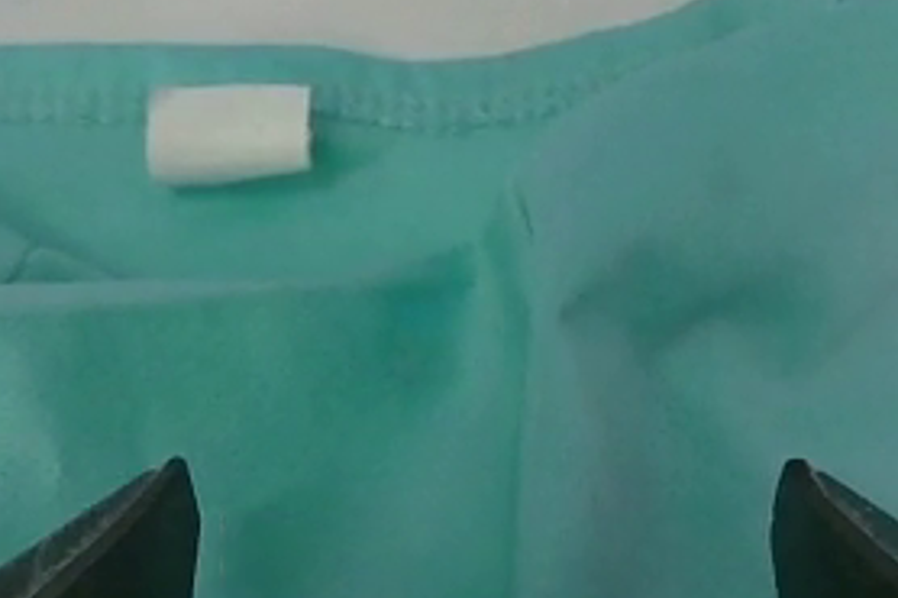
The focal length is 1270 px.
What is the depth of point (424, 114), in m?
0.205
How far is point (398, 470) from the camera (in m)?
0.181
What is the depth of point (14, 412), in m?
0.161
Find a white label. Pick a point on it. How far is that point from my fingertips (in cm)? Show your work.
Where the fingertips would meet: pixel (482, 509), depth ≈ 14.9 cm
White label: pixel (227, 134), depth ≈ 19.4 cm
Forward = object depth − fingertip depth = 19.4 − 14.9 = 4.5 cm
Right of the fingertips ≈ -4.0 cm
Down from the fingertips ≈ -5.1 cm
Straight-line distance = √(forward² + right² + down²) = √(4.5² + (-4.0)² + (-5.1)²) = 7.9 cm
